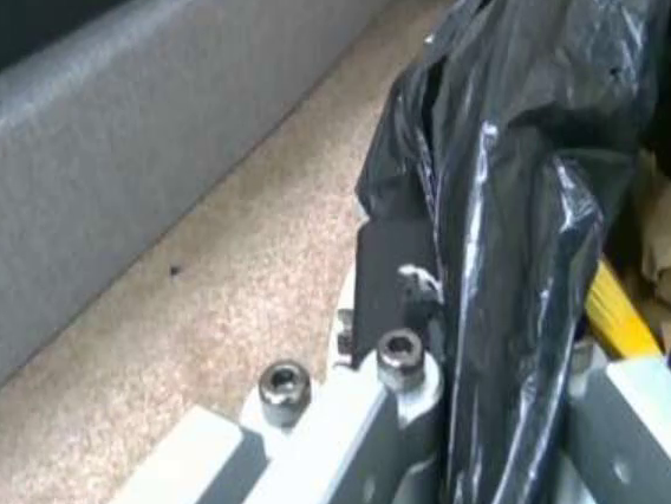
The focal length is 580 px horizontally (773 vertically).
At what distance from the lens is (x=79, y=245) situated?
48.1 centimetres

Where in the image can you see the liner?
(557, 57)

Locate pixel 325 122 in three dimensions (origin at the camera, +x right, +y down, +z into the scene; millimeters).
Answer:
(-10, -104, 611)

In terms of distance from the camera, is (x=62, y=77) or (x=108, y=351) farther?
(x=108, y=351)

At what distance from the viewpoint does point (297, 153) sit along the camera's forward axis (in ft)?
1.95

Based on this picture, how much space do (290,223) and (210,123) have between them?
0.10 m

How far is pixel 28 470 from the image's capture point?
0.46m

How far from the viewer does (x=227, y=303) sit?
0.52m

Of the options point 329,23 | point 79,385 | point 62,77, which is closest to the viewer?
point 62,77

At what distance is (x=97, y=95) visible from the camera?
42.9 cm

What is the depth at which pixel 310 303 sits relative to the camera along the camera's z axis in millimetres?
508

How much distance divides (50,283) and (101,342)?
0.187ft

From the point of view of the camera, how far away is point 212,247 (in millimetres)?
544

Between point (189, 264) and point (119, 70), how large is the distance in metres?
0.15

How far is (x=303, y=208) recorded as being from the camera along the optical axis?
55.7 centimetres

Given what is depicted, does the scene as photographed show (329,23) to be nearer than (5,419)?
No

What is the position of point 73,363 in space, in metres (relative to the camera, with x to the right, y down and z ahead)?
(-0.219, 0.070, 0.499)

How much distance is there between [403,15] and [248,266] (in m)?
0.33
